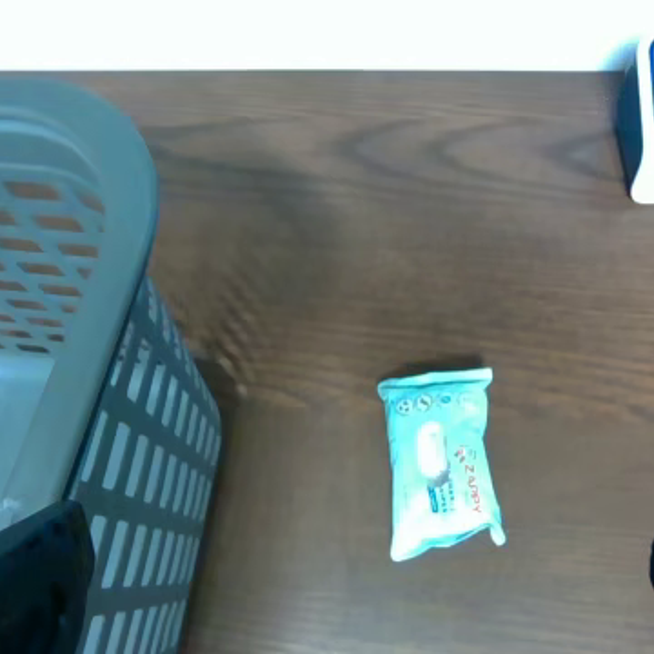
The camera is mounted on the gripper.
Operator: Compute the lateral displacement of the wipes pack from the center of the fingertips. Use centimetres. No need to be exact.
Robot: 5 centimeters right
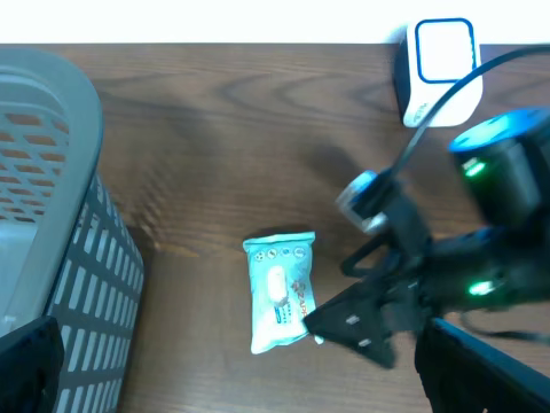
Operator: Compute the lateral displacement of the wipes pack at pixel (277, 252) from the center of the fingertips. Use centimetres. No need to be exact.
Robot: 5 centimeters right
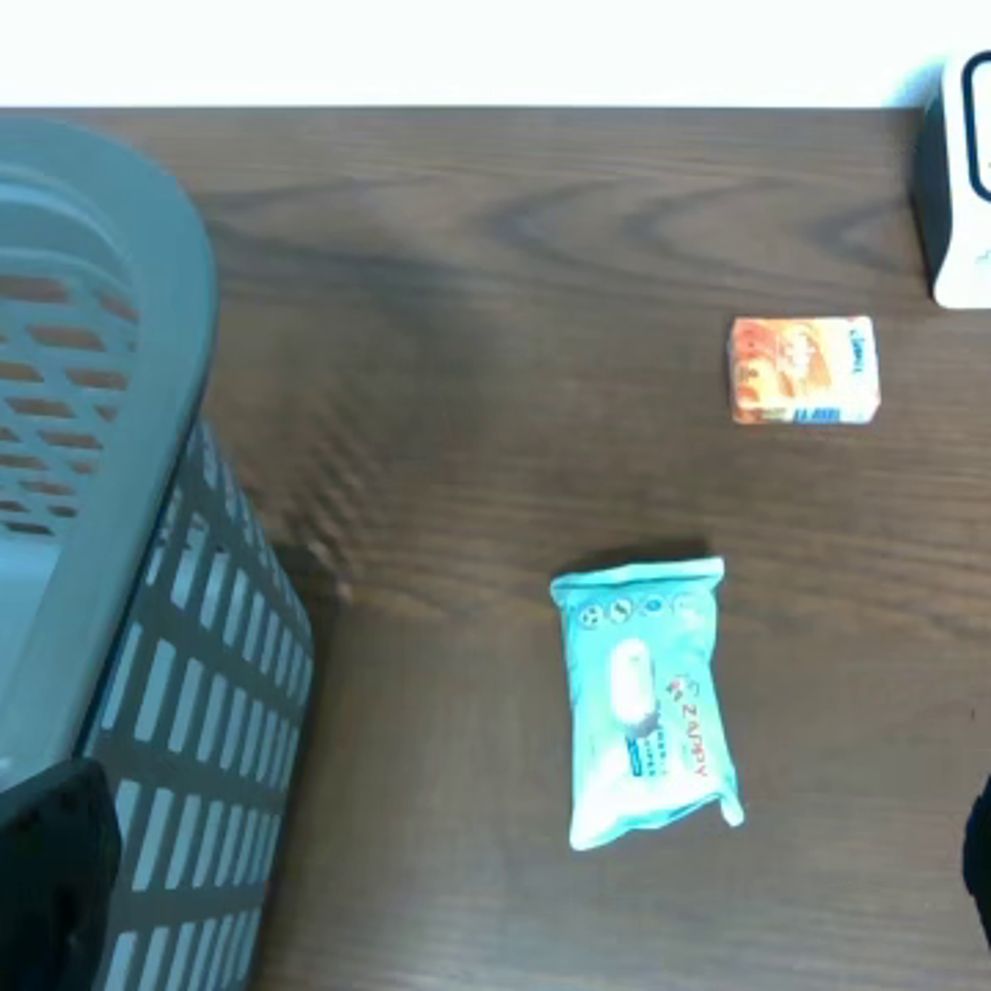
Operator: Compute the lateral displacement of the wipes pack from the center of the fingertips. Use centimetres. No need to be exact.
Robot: 5 centimeters right
